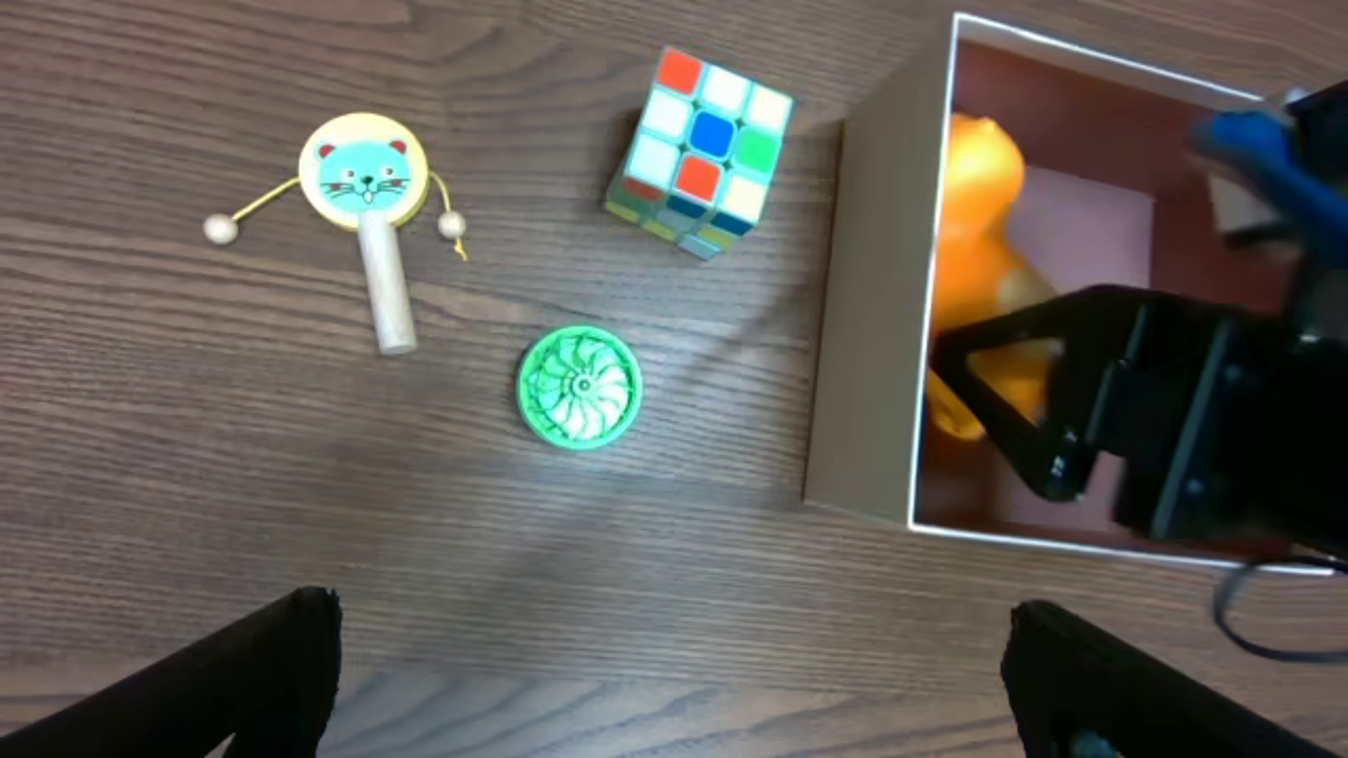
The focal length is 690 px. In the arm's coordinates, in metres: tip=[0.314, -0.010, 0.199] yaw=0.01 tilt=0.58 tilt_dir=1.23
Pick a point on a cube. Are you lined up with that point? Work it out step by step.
Cube: pixel (689, 186)
Going straight down, the gripper lands at: (568, 497)
Gap right in the image ≈ 0.039 m
Gap up in the image ≈ 0.123 m
Image right, in the arm's axes = (cos(yaw), sin(yaw)) = (cos(0.01), sin(0.01)) = (1.000, 0.010)
Image up, in the arm's axes = (-sin(yaw), cos(yaw)) = (-0.010, 1.000)
Move = gap right × image right + gap up × image up = 0.039 × (1.000, 0.010) + 0.123 × (-0.010, 1.000) = (0.038, 0.123) m
New position = tip + move = (0.314, -0.010) + (0.038, 0.123) = (0.352, 0.113) m
Length of the move = √(0.038² + 0.123²) = 0.129 m
Lined up (within 0.02 m)? 0.129 ≥ 0.02, so no
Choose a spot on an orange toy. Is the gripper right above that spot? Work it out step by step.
Orange toy: pixel (990, 283)
Going straight down, the gripper lands at: (568, 497)
Gap right in the image ≈ 0.167 m
Gap up in the image ≈ 0.091 m
Image right, in the arm's axes = (cos(yaw), sin(yaw)) = (cos(0.01), sin(0.01)) = (1.000, 0.010)
Image up, in the arm's axes = (-sin(yaw), cos(yaw)) = (-0.010, 1.000)
Move = gap right × image right + gap up × image up = 0.167 × (1.000, 0.010) + 0.091 × (-0.010, 1.000) = (0.166, 0.093) m
New position = tip + move = (0.314, -0.010) + (0.166, 0.093) = (0.480, 0.083) m
Length of the move = √(0.166² + 0.093²) = 0.190 m
Lined up (within 0.02 m)? 0.190 ≥ 0.02, so no
